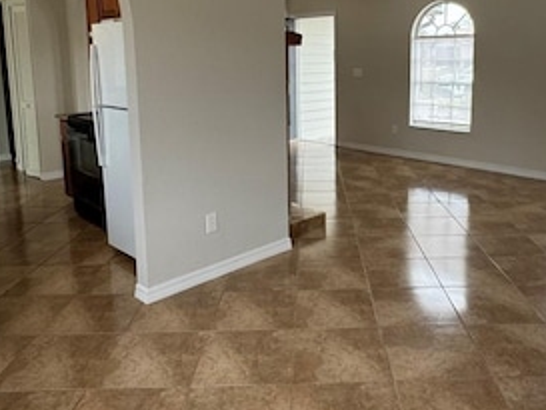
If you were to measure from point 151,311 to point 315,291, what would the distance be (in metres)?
0.96

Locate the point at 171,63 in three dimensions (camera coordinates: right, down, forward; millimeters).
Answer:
(-567, -827, 2911)

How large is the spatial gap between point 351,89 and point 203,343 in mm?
5547

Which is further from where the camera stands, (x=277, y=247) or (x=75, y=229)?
(x=75, y=229)

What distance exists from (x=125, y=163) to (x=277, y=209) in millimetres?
1074

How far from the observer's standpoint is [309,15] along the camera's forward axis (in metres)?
7.75

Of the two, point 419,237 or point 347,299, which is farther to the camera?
point 419,237

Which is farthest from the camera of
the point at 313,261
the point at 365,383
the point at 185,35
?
the point at 313,261

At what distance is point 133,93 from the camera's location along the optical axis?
2.85 meters

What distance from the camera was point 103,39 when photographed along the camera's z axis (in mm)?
3219

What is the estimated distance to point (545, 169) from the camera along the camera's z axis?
564 centimetres

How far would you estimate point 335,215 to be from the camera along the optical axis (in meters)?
4.75

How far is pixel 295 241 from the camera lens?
4.05 metres

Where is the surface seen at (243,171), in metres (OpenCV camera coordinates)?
(-0.18, -0.25, 3.44)

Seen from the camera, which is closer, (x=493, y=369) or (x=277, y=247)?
(x=493, y=369)

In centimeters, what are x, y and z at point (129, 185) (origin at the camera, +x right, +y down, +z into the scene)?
(-91, -16, 347)

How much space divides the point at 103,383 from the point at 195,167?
1245 millimetres

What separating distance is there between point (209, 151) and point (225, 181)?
0.80 ft

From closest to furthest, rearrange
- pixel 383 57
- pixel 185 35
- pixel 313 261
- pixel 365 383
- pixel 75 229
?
pixel 365 383, pixel 185 35, pixel 313 261, pixel 75 229, pixel 383 57

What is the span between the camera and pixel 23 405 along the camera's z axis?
2411 mm

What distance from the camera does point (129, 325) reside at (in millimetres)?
2995

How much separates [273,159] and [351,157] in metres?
3.81

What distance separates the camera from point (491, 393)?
89.3 inches
